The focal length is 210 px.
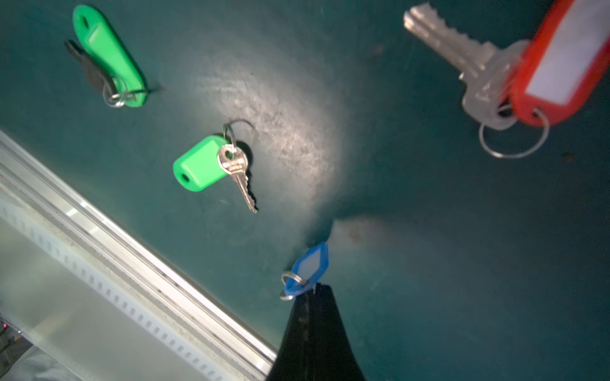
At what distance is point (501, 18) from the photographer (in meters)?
0.070

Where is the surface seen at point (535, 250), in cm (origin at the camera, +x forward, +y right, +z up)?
(9.7, 10.5, -2.8)

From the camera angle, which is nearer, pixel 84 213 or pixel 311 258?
pixel 311 258

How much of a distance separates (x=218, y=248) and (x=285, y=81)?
0.381ft

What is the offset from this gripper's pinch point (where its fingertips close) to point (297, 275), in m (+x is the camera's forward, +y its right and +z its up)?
(0.005, -0.008, 0.012)

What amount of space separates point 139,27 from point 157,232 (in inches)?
4.98

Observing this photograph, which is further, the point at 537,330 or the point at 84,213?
the point at 84,213

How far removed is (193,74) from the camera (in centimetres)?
10.6

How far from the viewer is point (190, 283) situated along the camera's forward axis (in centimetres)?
18.1

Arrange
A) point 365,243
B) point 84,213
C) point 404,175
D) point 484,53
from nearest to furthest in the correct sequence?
point 484,53 → point 404,175 → point 365,243 → point 84,213

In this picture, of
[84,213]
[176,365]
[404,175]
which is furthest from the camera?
[176,365]

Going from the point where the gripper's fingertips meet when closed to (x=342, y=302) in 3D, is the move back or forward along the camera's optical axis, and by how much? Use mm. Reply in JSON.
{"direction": "forward", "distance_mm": 48}

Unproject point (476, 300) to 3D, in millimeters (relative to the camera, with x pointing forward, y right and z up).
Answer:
(115, 94, -59)

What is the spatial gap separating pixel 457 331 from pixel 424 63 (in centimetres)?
14.1

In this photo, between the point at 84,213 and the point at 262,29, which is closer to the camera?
the point at 262,29

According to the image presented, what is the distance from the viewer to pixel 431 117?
87 mm

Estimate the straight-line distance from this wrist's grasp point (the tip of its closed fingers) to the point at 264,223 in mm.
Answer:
56

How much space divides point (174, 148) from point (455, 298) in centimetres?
17.9

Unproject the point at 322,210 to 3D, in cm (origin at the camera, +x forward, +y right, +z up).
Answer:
(11.8, 1.0, -1.3)

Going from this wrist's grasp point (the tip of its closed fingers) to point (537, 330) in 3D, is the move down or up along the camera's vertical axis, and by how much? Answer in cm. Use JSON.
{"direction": "down", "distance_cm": 2.2}

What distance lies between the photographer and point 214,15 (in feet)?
0.303

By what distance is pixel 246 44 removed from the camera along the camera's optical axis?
3.69 inches

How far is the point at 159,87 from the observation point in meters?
0.113

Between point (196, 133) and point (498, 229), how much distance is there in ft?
0.515

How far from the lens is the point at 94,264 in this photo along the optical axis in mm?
212

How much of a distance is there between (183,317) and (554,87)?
0.941 ft

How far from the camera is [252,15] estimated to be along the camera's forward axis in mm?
89
